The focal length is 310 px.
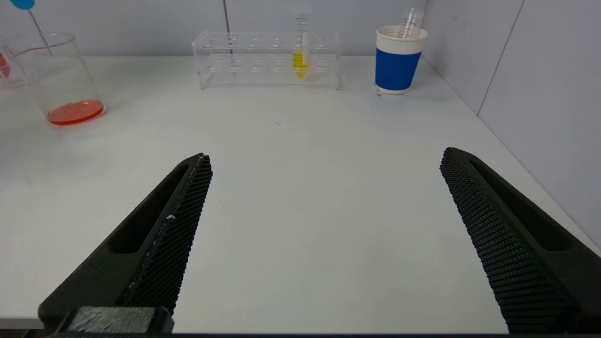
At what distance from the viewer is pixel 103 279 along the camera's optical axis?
0.229ft

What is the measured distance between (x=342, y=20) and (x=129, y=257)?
660 mm

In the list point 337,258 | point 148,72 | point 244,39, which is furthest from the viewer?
point 244,39

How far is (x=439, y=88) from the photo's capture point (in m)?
0.53

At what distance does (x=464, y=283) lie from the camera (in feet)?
0.78

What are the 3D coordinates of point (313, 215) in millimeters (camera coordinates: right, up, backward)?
(11, -40, -294)

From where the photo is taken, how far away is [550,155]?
1.028 feet

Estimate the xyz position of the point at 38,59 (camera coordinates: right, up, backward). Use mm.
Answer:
(-321, 137, -368)

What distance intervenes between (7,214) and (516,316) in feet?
1.32

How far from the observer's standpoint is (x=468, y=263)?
0.25 metres

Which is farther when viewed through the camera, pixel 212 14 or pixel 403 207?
pixel 212 14

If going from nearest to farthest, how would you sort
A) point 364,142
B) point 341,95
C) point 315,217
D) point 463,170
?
1. point 463,170
2. point 315,217
3. point 364,142
4. point 341,95

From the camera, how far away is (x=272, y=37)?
648 mm

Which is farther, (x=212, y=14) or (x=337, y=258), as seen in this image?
(x=212, y=14)

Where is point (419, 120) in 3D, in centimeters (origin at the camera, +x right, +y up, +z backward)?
(16.6, 7.5, -43.7)

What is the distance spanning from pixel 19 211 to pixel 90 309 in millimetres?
330

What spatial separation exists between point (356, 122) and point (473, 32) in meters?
0.23

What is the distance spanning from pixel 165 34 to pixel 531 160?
685 millimetres

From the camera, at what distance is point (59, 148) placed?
381mm

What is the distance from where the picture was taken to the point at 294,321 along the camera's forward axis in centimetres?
21.4

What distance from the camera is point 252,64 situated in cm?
54.5

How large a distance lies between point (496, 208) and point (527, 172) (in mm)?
323

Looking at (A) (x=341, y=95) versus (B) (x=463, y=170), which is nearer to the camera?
(B) (x=463, y=170)
